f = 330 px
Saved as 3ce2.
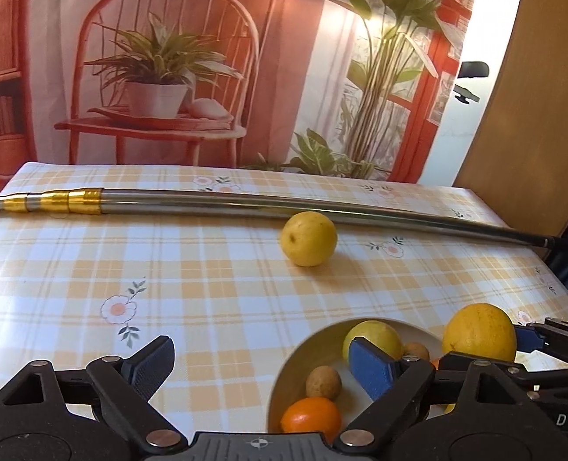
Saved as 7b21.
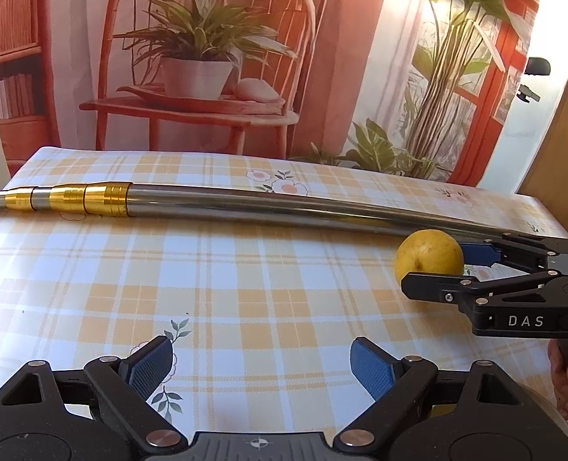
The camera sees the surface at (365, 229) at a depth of 0.30 m.
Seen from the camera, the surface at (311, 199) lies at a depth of 0.29 m.
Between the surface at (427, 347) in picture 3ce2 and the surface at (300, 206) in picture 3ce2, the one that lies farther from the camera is the surface at (300, 206) in picture 3ce2.
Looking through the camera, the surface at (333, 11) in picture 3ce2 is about 0.60 m away.
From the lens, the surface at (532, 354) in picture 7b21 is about 0.23 m away.
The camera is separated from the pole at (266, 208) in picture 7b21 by 0.28 m.
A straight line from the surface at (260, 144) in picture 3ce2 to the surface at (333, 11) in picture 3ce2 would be 0.37 m long.
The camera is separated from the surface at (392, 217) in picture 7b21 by 0.30 m.
